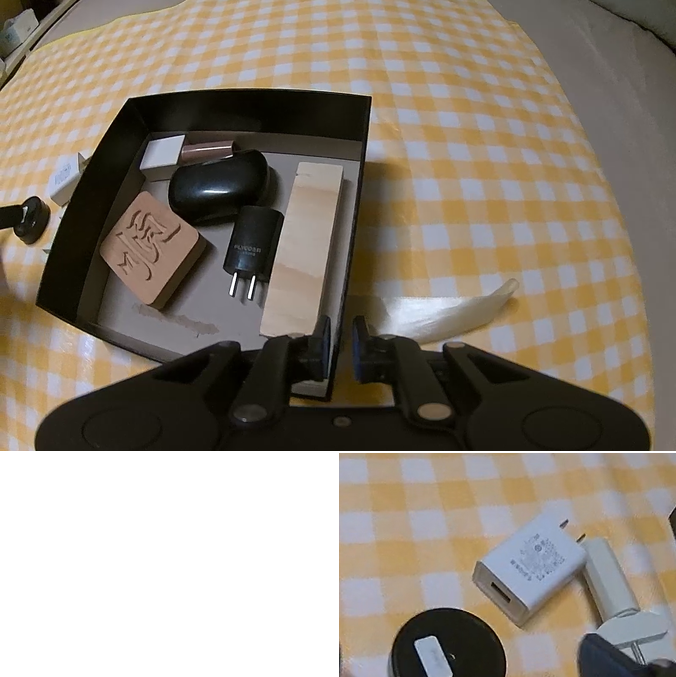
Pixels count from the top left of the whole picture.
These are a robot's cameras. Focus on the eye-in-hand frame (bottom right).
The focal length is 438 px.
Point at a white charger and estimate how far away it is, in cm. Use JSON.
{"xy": [529, 574], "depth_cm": 19.7}
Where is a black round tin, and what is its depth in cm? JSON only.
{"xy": [447, 666], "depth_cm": 16.9}
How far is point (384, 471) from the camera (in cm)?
24.2
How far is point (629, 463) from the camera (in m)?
0.277
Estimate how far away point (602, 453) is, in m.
0.277
